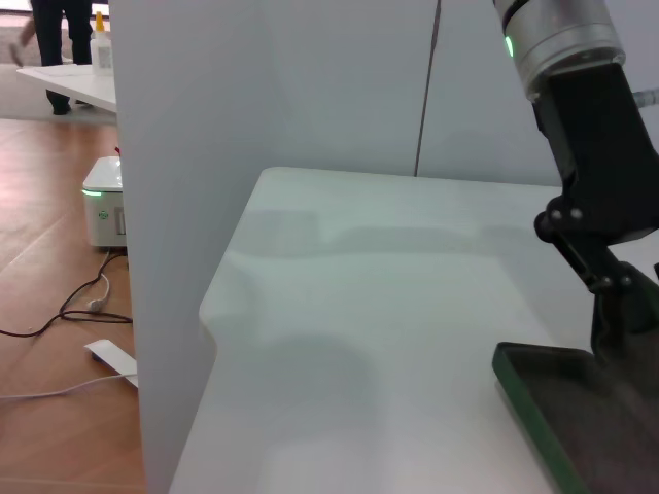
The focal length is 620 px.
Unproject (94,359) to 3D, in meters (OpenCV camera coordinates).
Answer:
(-0.600, 0.274, 1.558)

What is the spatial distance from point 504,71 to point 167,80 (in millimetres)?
397

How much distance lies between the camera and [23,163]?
109.62 inches

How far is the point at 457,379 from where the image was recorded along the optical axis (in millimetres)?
403

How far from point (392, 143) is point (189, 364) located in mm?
466

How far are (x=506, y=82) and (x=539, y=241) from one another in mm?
215

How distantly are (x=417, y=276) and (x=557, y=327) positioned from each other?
12.0 cm

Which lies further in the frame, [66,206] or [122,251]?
[66,206]

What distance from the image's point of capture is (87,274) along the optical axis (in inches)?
76.60

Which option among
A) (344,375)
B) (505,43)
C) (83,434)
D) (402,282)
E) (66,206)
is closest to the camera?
(344,375)

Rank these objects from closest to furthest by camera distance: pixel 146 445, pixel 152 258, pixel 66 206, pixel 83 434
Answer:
pixel 152 258 < pixel 146 445 < pixel 83 434 < pixel 66 206

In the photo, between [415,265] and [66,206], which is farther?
[66,206]

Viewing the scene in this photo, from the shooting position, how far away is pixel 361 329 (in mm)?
444

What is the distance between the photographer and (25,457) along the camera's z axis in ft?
4.057

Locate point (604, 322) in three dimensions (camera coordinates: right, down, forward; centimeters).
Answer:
(15.9, 4.4, 37.3)

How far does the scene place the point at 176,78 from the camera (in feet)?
2.438

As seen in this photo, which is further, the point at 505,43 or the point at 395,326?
the point at 505,43

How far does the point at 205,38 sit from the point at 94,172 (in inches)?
62.96

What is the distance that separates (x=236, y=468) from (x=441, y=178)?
558 millimetres

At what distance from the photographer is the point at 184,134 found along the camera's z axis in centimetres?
77.7

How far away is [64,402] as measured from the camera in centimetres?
139.2

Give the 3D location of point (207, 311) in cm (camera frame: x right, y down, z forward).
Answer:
(-9.2, 4.4, 44.5)

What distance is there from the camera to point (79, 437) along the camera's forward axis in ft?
4.271
